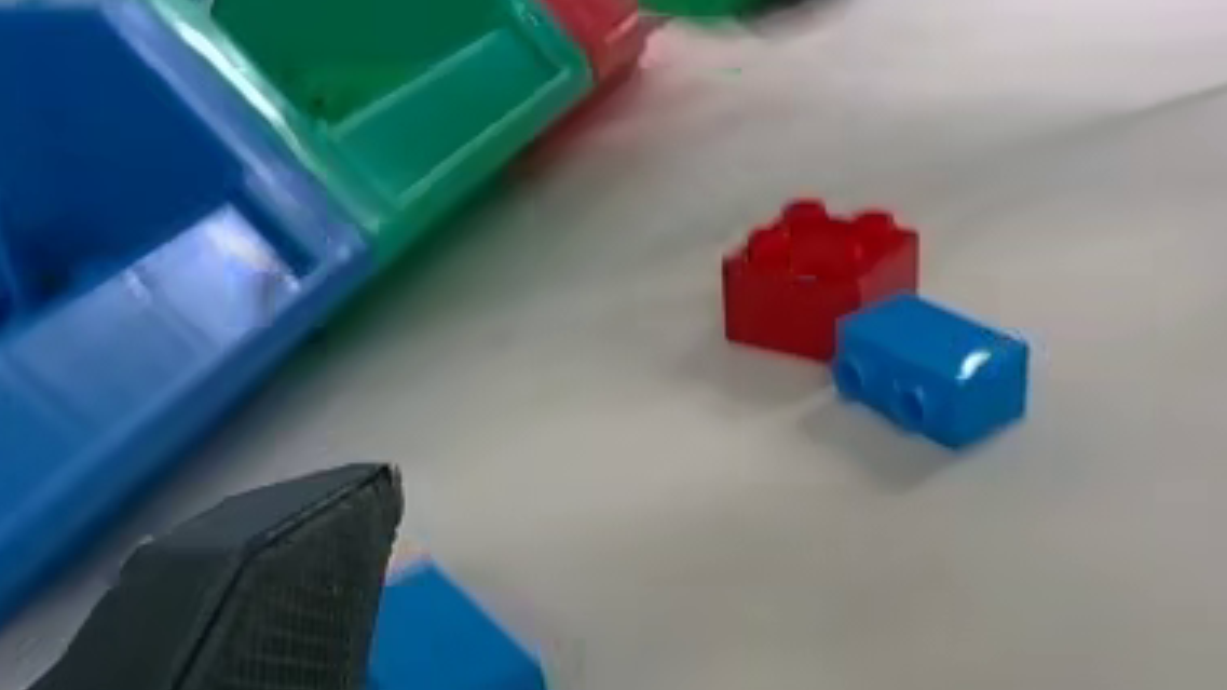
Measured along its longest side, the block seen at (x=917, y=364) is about 1.5 inches.
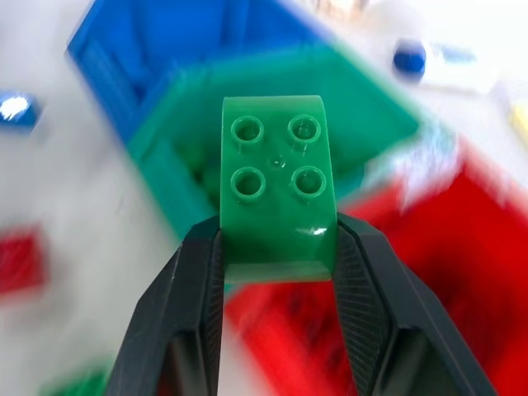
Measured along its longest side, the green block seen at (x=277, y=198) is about 2.1 inches.
